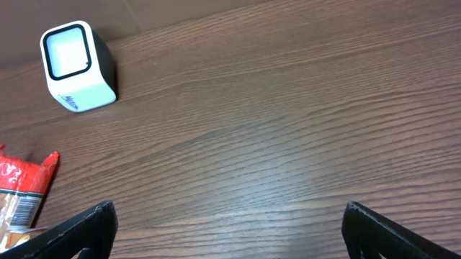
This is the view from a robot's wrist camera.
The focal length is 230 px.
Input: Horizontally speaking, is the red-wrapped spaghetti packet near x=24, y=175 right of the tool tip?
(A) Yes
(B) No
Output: (B) No
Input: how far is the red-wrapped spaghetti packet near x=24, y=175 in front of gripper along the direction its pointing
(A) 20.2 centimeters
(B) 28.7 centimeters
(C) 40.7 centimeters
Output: (A) 20.2 centimeters
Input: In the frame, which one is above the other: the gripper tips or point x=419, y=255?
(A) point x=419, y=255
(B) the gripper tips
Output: (B) the gripper tips
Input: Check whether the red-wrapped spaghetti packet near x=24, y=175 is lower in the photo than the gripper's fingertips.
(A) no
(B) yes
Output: (A) no
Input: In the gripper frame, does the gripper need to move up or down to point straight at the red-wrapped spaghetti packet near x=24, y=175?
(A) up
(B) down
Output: (B) down
